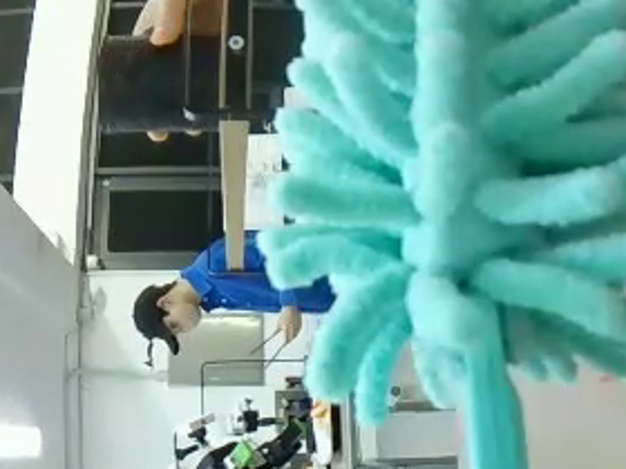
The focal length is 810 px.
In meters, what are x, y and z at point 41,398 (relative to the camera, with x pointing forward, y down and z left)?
(5.256, 1.056, 1.865)

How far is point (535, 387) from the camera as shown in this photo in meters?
0.882

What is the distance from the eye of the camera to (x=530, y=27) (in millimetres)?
126

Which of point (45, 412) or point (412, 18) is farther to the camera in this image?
point (45, 412)

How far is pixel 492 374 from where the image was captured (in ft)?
0.406

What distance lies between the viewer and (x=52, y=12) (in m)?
5.462

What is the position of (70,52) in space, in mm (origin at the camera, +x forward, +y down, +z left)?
(5477, -1306, 1698)

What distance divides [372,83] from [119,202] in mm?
5789

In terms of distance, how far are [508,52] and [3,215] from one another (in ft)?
16.051

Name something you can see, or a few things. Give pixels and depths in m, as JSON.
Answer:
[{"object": "duster", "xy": [477, 112], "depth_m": 0.122}]

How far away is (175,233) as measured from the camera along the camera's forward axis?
5.752 m

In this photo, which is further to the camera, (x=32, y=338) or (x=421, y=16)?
(x=32, y=338)

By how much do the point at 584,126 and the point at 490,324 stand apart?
3.5 centimetres

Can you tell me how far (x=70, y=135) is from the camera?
546.4 centimetres

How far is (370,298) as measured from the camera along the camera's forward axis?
0.133m

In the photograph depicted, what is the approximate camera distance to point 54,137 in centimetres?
544.8

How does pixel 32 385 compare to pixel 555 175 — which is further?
pixel 32 385

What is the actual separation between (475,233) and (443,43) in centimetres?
3.0
